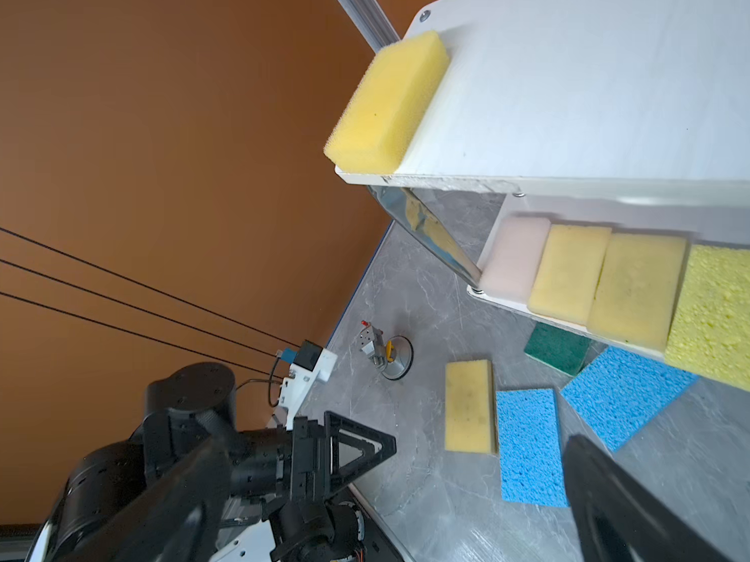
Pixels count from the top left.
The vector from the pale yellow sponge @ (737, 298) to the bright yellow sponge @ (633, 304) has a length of 8.0 cm.
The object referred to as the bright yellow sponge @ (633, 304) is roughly 11.6 cm long.
